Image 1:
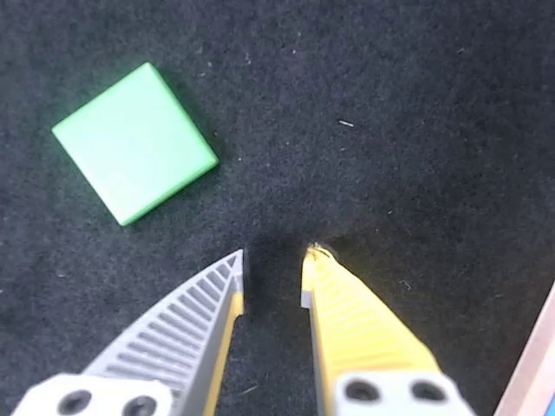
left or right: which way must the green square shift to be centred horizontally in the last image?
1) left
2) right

2

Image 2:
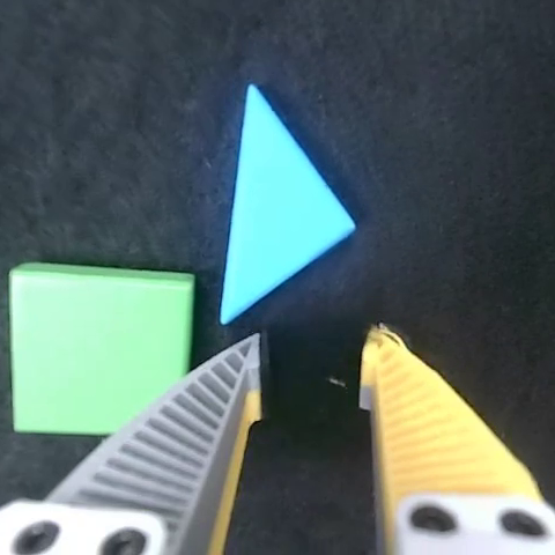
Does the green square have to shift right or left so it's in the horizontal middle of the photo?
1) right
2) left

1

